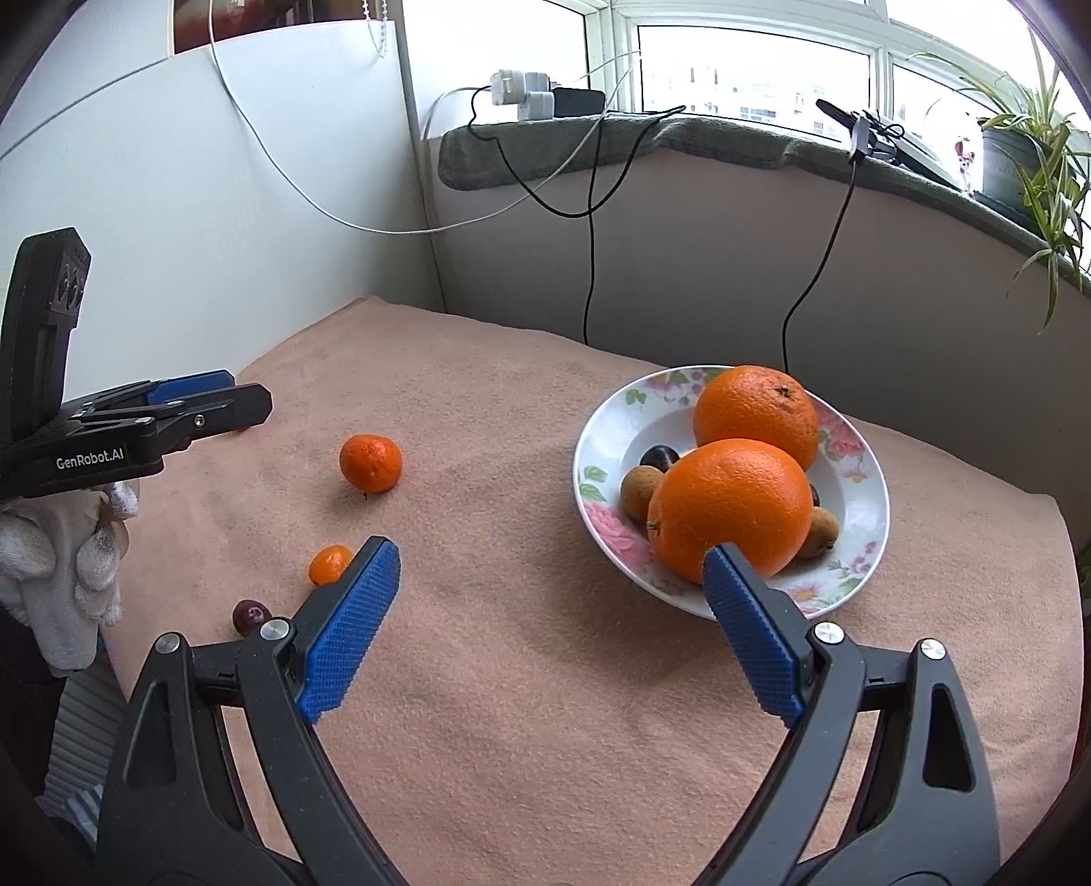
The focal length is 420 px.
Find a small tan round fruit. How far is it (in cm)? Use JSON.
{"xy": [641, 481], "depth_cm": 19.8}
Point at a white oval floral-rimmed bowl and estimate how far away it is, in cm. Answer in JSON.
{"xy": [649, 410], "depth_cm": 25.5}
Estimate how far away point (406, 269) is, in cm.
54.6
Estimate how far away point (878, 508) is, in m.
0.169
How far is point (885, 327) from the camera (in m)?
0.308
